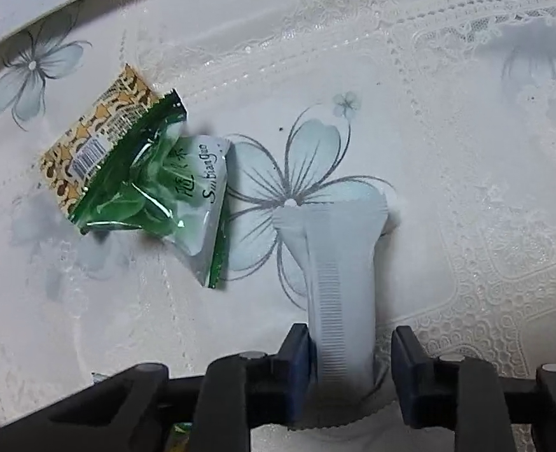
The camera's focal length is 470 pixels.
[request] How much extra depth does pixel column 280, row 298 have over pixel column 340, row 298 (centimeters)? No need to be exact. Answer in a sentence.
[reply] The front-to-back separation from pixel column 340, row 298 back to pixel column 280, row 298 is 5 cm.
[request] Estimate the distance that separates pixel column 340, row 298 and pixel column 508, row 3. In centimeters, please. No need to be exact. Answer in a sentence.
[reply] The segment joining pixel column 340, row 298 and pixel column 508, row 3 has a length of 16 cm.
[request] Please tell me the depth of pixel column 145, row 355 as seen from the camera. In centimeters, please. No need to be exact. Answer in a sentence.
[reply] The distance between the camera and pixel column 145, row 355 comes out to 20 cm.
[request] Say the depth of pixel column 0, row 421. In centimeters, please. No need to be exact. Answer in a sentence.
[reply] Pixel column 0, row 421 has a depth from the camera of 22 cm.
[request] whether pixel column 65, row 108 is farther from the viewer than pixel column 508, row 3
(yes/no)
[reply] yes
